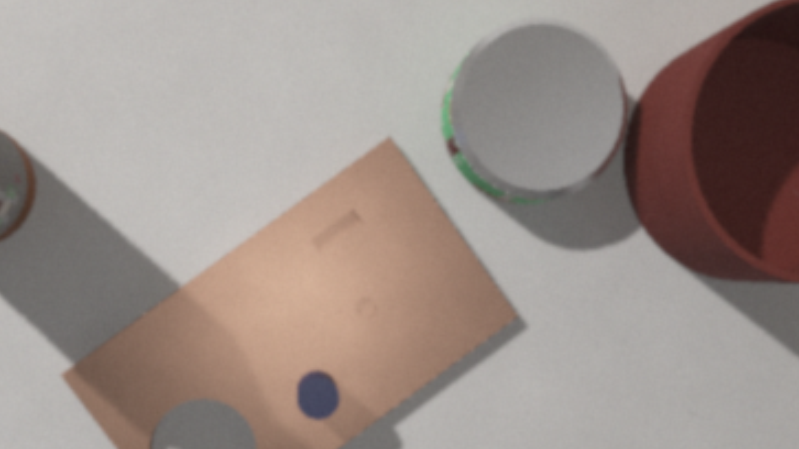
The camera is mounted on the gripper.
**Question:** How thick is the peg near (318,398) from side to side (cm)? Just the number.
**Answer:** 2.0

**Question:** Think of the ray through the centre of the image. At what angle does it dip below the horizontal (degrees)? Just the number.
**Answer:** 83

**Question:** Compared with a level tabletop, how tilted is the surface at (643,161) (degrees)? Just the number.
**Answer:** 89

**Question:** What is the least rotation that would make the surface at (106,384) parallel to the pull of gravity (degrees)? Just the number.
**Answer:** 90

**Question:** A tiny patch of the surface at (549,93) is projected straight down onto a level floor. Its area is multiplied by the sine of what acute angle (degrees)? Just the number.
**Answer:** 90

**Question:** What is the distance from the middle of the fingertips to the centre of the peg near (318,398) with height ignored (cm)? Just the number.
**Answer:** 2.3

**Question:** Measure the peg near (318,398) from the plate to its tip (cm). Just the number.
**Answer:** 2.7

